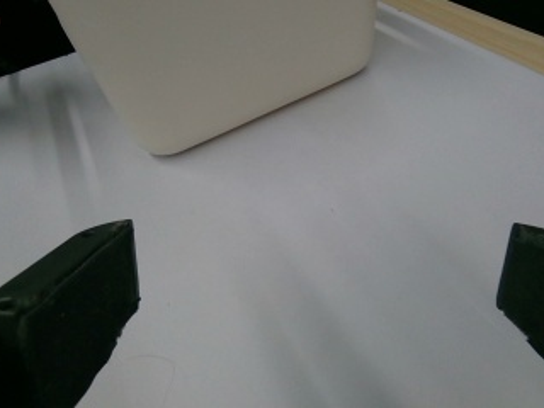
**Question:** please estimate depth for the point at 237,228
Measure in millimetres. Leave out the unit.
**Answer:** 264

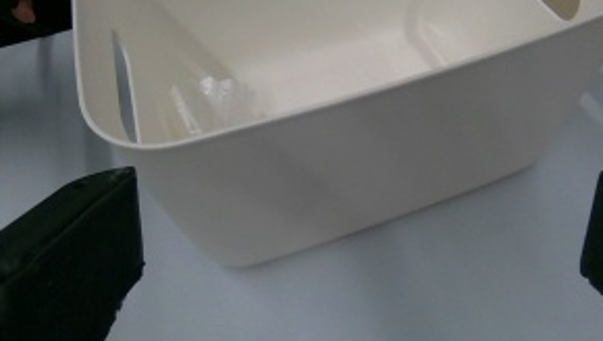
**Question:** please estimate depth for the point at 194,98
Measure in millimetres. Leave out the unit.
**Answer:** 349

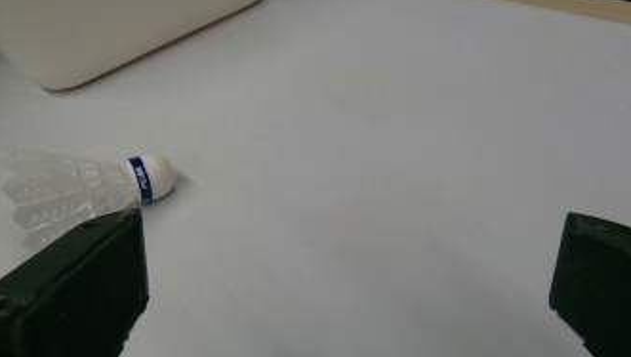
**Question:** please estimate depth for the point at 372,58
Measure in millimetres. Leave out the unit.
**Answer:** 324

